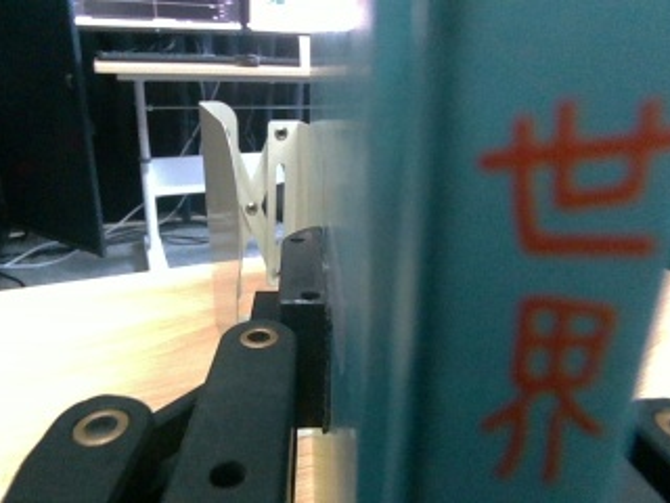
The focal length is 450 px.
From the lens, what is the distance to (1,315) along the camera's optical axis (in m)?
0.338

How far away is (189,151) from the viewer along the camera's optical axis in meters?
1.839

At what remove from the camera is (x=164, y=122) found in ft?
5.719

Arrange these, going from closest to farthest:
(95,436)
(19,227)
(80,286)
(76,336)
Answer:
1. (95,436)
2. (76,336)
3. (80,286)
4. (19,227)

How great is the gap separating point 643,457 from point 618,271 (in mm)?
41

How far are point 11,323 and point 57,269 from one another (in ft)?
4.874

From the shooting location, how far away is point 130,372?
11.66 inches

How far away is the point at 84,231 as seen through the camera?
4.825 feet

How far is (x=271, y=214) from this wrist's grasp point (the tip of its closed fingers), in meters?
0.244

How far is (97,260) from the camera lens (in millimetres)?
1701

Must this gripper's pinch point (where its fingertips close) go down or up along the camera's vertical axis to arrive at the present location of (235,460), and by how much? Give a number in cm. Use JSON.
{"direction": "down", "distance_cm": 1.9}

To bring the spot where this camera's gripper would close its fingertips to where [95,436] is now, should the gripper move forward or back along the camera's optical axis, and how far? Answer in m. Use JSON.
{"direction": "back", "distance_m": 0.052}

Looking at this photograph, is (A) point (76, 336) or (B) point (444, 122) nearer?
(B) point (444, 122)

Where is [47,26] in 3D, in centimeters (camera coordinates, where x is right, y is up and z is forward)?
(-84.0, 65.8, 125.0)

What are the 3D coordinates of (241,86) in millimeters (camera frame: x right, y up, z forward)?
(-383, 672, 1825)

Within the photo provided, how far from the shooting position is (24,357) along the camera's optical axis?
29.8 cm

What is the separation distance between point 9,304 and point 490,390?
0.420 metres

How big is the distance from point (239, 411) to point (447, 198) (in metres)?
0.042

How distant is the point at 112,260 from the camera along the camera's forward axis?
1.712 metres

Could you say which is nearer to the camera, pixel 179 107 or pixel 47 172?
pixel 47 172

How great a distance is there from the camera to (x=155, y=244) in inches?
69.66

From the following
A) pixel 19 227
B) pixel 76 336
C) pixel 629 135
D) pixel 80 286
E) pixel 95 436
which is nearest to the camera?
pixel 629 135

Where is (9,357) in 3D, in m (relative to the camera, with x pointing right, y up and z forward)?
(-0.226, -0.074, 0.297)

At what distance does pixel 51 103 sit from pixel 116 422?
1.619 metres

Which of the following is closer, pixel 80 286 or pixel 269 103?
pixel 80 286

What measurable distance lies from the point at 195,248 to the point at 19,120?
78.7 cm

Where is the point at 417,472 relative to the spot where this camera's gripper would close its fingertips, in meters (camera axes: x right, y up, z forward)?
(0.007, -0.017, -0.063)
